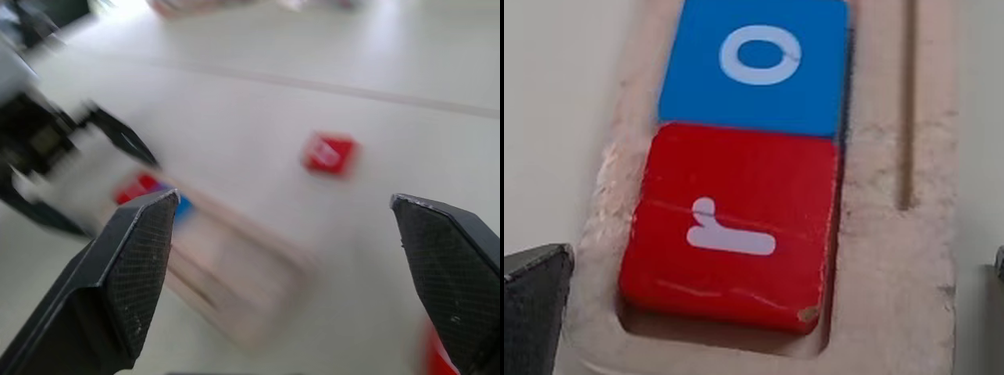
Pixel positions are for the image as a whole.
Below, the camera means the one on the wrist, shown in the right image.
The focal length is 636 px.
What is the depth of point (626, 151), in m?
0.110
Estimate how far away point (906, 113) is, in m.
0.108
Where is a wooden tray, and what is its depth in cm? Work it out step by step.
Location: (889, 92)
Edge pixels: (612, 123), (955, 126)
Span in the image = sqrt((955 - 612)^2 + (126 - 123)^2) = 343 px
Physical span: about 5.9 cm
Distance = focal length * physical span / span in the image = 636 * 5.9 / 343 = 10.9 cm
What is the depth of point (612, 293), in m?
0.099
